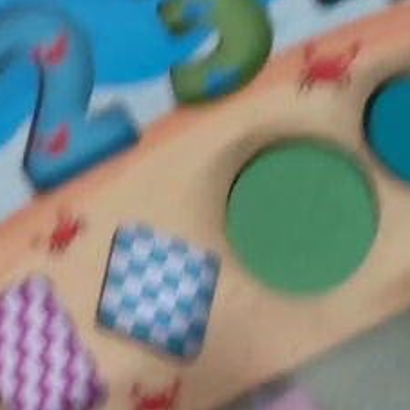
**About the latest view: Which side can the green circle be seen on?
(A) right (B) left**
A

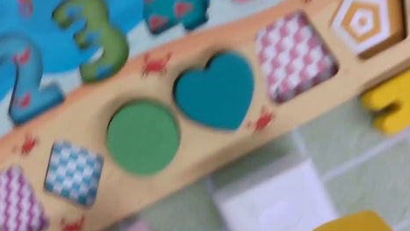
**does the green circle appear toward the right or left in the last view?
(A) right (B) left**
B

